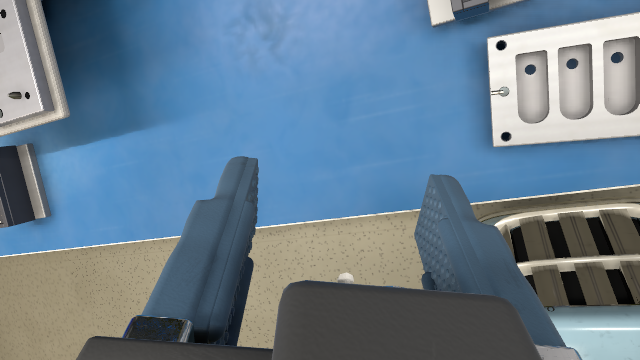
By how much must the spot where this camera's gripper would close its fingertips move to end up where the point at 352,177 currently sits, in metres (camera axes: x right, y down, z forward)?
(0.018, -0.009, 0.180)

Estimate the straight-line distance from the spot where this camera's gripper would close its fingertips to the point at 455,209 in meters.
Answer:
0.043

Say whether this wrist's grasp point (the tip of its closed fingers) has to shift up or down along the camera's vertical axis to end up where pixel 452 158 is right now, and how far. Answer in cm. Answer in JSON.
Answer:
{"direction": "up", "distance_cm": 2.2}

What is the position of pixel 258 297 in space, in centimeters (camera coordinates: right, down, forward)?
(-20.0, 38.1, 137.5)

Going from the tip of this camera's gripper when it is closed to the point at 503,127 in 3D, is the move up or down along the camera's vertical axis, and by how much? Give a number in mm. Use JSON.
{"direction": "up", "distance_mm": 41}

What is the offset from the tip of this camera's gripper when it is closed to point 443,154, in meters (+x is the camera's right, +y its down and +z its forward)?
(0.083, -0.025, 0.151)

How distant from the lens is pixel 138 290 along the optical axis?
5.148 ft

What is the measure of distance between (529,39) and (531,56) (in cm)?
1.3

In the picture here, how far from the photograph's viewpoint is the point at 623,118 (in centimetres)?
25.2

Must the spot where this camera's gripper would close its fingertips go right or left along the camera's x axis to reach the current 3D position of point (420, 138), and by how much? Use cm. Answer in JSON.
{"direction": "right", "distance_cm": 6.7}

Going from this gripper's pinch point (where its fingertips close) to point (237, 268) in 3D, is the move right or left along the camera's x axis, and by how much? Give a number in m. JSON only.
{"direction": "left", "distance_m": 0.028}

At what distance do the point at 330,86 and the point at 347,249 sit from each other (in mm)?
942

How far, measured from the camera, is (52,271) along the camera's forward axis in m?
1.730

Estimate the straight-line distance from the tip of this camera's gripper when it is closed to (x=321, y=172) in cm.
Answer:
18.9

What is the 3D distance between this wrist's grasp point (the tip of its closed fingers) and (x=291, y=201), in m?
0.206

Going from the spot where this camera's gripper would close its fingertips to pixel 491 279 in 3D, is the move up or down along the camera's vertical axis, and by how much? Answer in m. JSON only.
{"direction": "down", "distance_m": 0.018}

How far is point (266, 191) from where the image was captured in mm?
369

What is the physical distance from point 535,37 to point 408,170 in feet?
0.393

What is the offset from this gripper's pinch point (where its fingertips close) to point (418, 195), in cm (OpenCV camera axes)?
(6.7, 0.5, 16.3)

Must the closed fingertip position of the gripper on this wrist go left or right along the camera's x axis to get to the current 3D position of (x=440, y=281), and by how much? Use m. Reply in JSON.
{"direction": "right", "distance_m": 0.030}
